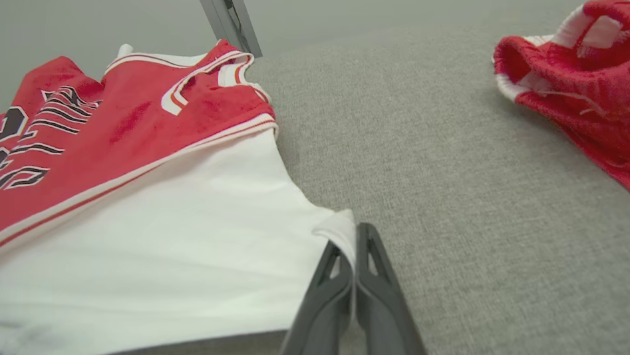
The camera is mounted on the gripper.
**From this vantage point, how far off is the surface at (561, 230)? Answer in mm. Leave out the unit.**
116

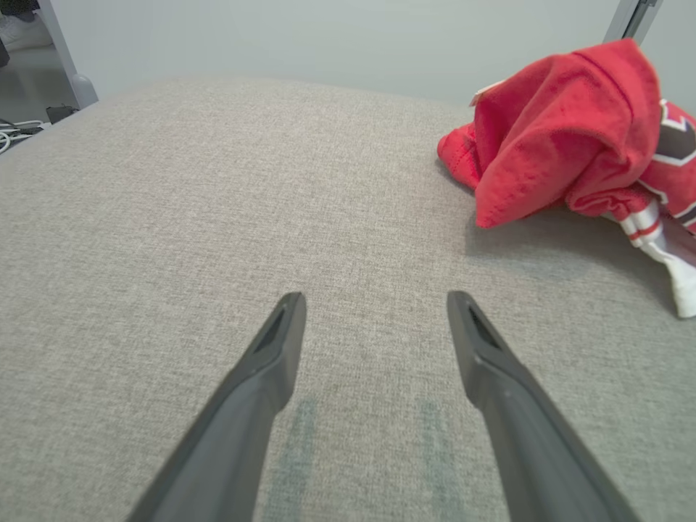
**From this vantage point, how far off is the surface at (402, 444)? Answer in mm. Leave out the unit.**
127

